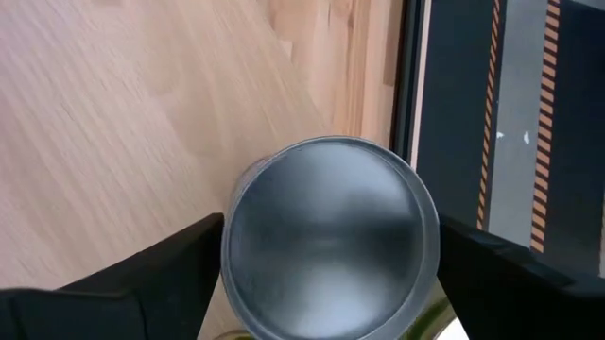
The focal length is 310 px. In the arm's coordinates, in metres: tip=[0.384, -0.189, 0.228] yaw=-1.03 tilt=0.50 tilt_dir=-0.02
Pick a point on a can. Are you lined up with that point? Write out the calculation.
Can: at (331, 235)
Where the gripper would land: (329, 223)
Offset right in the image ≈ 0.001 m
Offset up in the image ≈ -0.004 m
Image right, in the arm's axes = (cos(yaw), sin(yaw)) = (cos(-1.03), sin(-1.03)) = (0.515, -0.857)
Image up, in the arm's axes = (-sin(yaw), cos(yaw)) = (0.857, 0.515)
Move = offset right × image right + offset up × image up = 0.001 × (0.515, -0.857) + (-0.004) × (0.857, 0.515) = (-0.003, -0.003) m
Target = tip + move = (0.384, -0.189) + (-0.003, -0.003) = (0.381, -0.192) m
Length of the move = √((-0.003)² + (-0.003)²) = 0.004 m
Lined up (within 0.02 m)? 0.004 < 0.02, so yes
